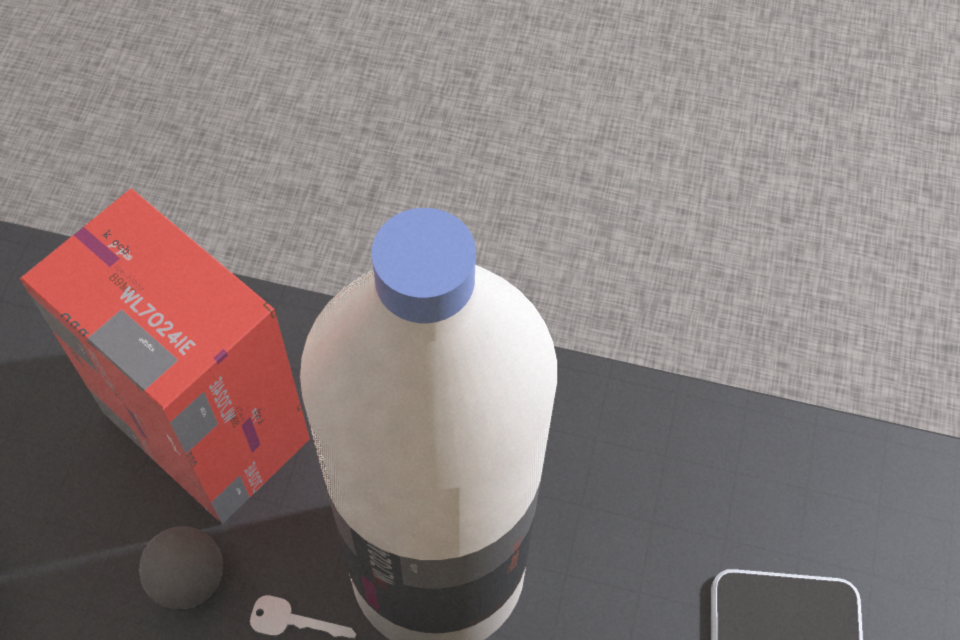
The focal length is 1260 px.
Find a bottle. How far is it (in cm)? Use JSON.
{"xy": [431, 430], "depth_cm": 39.7}
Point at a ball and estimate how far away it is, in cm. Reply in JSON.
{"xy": [181, 567], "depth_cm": 59.6}
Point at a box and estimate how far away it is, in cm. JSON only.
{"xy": [174, 351], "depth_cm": 52.7}
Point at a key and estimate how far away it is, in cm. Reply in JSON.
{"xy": [284, 618], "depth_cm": 62.1}
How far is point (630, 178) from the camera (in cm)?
187.3
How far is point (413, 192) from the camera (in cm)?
185.6
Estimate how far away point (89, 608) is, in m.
0.62
